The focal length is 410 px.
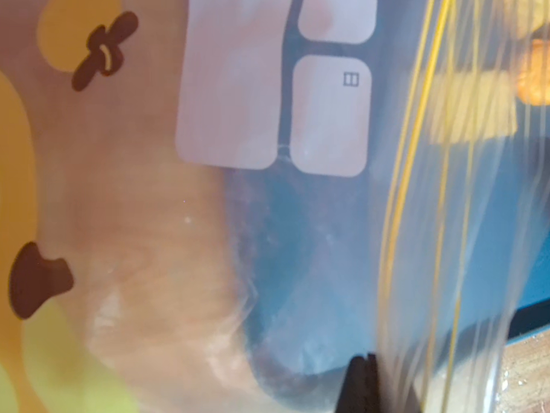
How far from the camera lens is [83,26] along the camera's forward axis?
188 millimetres

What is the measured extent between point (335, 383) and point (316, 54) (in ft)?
0.478

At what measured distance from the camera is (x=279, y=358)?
20.1 centimetres

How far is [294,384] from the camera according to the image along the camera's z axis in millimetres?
202

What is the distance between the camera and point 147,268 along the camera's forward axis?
0.645 ft

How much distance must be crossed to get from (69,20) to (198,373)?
14.9 centimetres

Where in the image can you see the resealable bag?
(234,112)

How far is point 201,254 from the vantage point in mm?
198

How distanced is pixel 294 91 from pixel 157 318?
0.108m

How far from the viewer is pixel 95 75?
19.0 centimetres

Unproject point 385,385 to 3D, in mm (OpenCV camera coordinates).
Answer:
(24, 35, 87)

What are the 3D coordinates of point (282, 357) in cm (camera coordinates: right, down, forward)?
(0.6, 6.3, 20.1)

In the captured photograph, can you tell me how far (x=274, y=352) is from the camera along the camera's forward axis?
0.201 m

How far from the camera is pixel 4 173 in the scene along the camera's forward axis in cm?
18.6
